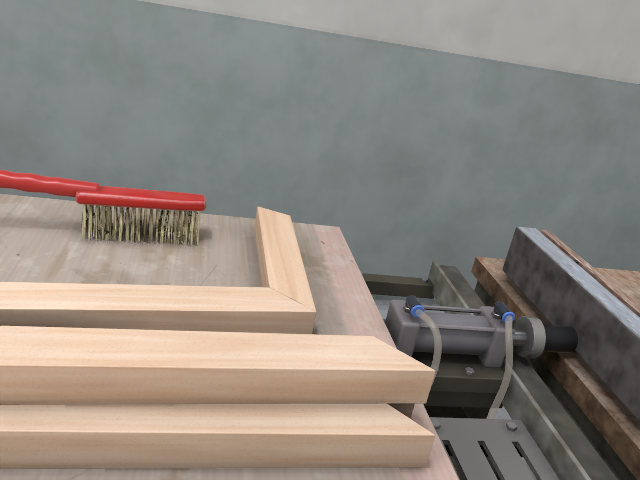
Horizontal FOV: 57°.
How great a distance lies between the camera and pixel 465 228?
2.368 metres

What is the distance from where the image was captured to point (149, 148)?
2.042 meters

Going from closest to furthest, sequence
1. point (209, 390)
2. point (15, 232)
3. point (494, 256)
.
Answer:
point (209, 390)
point (15, 232)
point (494, 256)

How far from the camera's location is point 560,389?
2.491 ft

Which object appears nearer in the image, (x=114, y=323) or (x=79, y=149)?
(x=114, y=323)

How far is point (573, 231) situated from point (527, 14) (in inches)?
35.81

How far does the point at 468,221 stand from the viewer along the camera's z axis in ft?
7.732

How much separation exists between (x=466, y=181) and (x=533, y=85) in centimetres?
41.7

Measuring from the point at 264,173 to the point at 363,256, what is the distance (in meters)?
0.526

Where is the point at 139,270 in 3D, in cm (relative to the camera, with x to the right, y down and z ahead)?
(-21.7, 3.7, 71.2)

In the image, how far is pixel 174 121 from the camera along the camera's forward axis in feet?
6.615

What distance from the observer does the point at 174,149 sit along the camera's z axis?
205.7cm

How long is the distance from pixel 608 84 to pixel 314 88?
110.1 cm

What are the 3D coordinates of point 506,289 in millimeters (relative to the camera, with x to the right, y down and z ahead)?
(286, 76, 910)

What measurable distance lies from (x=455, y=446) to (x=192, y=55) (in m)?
1.649

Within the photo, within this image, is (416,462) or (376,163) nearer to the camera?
(416,462)

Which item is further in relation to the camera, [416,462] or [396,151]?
[396,151]

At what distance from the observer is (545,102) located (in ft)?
7.186

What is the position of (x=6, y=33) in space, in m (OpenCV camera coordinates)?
(-0.965, -0.636, 1.825)

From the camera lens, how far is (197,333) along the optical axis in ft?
1.609

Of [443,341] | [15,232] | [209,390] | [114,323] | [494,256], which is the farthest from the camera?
[494,256]

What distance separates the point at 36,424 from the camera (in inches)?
16.51

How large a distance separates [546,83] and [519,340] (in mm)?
1687
